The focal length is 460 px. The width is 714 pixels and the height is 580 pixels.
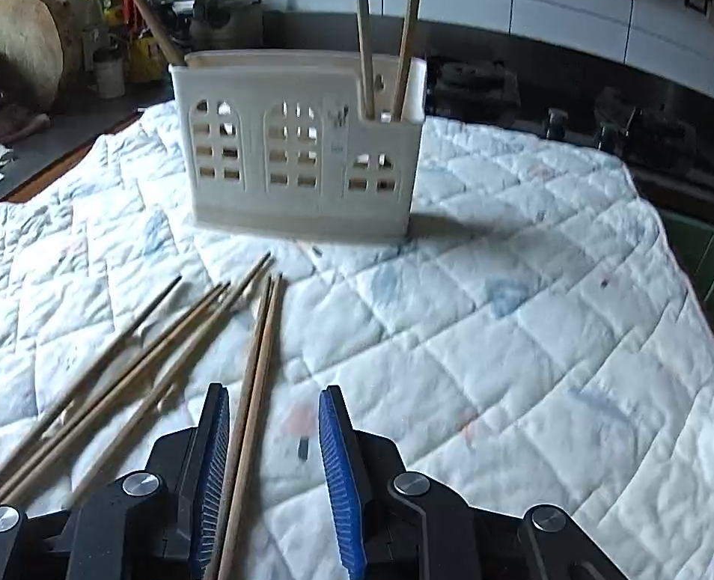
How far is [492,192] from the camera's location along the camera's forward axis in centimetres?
48.0

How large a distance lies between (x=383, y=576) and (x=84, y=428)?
0.702 ft

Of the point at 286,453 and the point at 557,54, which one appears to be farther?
the point at 557,54

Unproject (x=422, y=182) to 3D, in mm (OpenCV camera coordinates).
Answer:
(72, -112, 478)

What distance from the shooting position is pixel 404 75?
10.89 inches

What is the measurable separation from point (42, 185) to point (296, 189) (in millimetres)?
358

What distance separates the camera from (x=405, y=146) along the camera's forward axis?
1.088 ft

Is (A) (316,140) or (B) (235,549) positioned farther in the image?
(A) (316,140)

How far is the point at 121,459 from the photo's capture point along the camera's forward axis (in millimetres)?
208

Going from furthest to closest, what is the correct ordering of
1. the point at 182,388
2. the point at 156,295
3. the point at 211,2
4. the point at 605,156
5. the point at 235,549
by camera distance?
the point at 211,2 → the point at 605,156 → the point at 156,295 → the point at 182,388 → the point at 235,549

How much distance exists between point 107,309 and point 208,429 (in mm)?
249

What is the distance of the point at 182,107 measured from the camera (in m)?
0.317

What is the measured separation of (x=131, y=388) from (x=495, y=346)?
0.233 m

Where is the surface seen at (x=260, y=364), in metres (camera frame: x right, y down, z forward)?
(-0.056, 0.044, 0.266)

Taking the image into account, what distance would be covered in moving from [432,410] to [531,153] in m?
0.455

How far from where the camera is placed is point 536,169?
0.535 metres

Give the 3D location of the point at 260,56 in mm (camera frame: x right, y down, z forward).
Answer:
(-72, -193, 340)

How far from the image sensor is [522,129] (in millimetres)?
753

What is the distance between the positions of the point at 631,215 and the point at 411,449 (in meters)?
0.408

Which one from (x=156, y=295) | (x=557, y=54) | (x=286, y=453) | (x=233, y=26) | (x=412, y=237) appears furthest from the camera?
(x=557, y=54)

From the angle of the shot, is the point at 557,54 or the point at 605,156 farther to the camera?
the point at 557,54

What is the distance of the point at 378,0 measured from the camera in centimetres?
100.2

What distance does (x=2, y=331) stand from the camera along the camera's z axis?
265 mm
